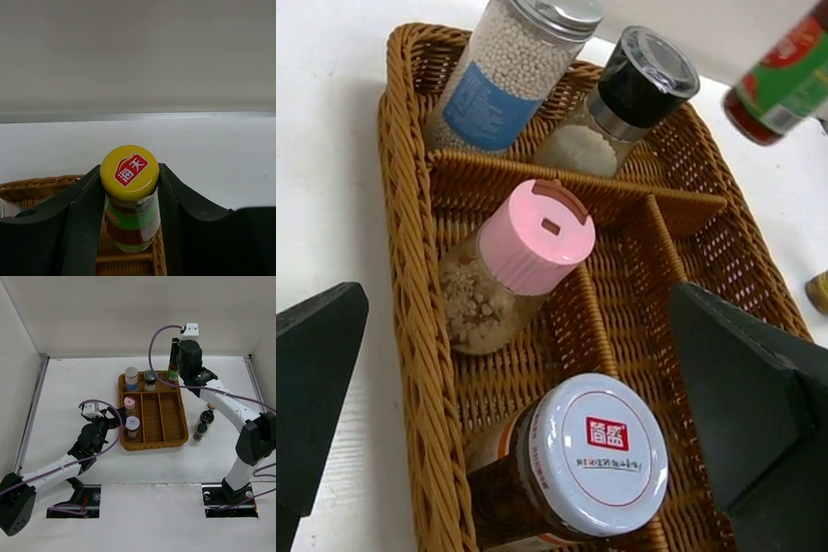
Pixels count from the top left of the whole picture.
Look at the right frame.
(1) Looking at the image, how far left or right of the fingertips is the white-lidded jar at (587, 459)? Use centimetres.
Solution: About 2.7 centimetres right, I think.
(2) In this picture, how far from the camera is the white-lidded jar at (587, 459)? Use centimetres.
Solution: 20.3 centimetres from the camera.
